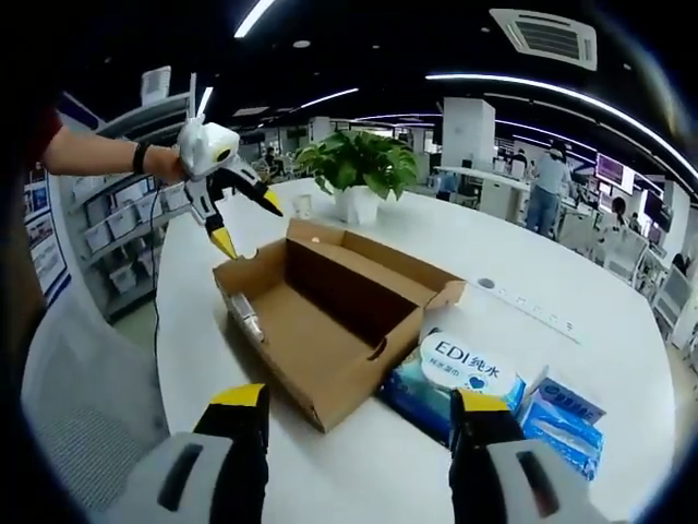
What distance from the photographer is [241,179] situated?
11.28 inches

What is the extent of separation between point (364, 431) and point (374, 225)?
60.6 centimetres

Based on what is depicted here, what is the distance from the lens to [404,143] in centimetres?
59.0

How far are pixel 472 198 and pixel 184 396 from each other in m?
4.404

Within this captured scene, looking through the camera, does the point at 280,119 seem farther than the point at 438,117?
Yes

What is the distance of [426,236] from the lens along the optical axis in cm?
64.2

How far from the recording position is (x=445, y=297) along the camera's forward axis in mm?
287

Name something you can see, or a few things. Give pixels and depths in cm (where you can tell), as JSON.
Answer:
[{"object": "wipes", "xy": [471, 366], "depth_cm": 19.7}, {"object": "dark wristband", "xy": [140, 159]}]

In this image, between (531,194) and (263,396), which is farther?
(531,194)

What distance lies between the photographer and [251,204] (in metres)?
1.056

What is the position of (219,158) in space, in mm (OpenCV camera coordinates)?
(-176, -156, 221)

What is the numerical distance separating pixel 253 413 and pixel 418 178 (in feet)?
2.214

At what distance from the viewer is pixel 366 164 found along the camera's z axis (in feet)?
1.952

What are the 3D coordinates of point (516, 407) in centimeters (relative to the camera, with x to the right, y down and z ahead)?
(16.0, 12.8, 16.7)

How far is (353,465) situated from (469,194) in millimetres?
4415

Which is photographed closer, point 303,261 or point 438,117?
point 303,261

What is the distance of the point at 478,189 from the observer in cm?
356.2

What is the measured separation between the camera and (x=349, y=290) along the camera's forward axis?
323 millimetres
